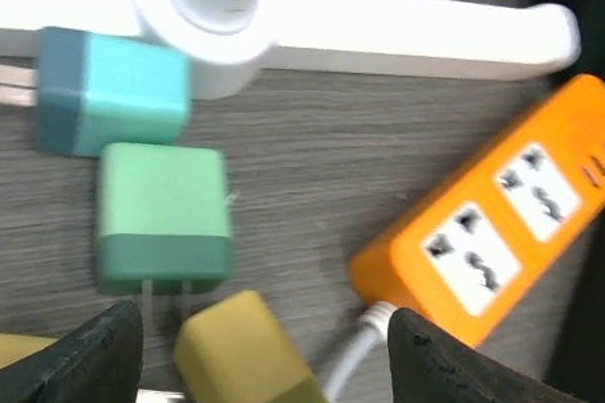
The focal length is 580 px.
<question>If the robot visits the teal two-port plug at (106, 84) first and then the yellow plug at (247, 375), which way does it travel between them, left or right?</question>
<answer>Right</answer>
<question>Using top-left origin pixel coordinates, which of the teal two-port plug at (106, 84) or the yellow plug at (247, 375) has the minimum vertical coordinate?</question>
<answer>The teal two-port plug</answer>
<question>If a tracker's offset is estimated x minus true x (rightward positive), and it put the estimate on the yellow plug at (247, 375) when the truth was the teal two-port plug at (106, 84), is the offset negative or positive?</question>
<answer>Positive</answer>
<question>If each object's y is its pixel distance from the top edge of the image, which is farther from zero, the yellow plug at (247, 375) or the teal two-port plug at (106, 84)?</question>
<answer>The yellow plug</answer>
